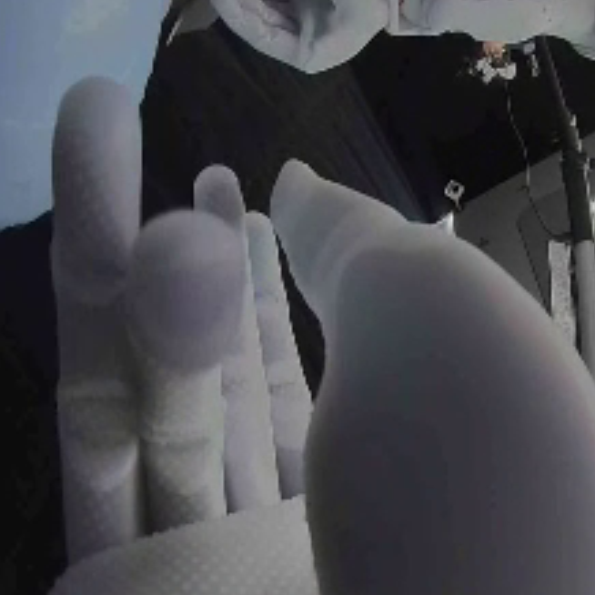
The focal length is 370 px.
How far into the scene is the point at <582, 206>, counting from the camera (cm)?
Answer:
53.5
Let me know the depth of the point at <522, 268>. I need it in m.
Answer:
1.996
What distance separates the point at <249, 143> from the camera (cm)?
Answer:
128.7
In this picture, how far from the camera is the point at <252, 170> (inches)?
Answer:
49.3
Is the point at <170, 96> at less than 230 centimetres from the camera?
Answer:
yes
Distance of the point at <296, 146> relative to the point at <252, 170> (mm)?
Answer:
374
